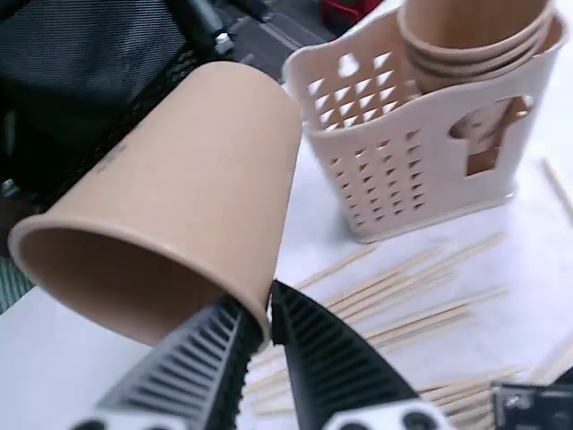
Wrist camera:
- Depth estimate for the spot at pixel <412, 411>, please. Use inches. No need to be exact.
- Its depth is about 3 in.
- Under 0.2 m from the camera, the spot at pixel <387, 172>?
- No.
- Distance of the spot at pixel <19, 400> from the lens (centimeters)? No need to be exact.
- Maybe 41 cm.
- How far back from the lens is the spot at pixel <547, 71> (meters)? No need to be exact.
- The camera is 0.22 m from the spot at pixel <547, 71>.
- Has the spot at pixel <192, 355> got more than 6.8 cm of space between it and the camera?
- Yes.
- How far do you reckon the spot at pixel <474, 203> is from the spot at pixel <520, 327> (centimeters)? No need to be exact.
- Somewhere around 10 cm.
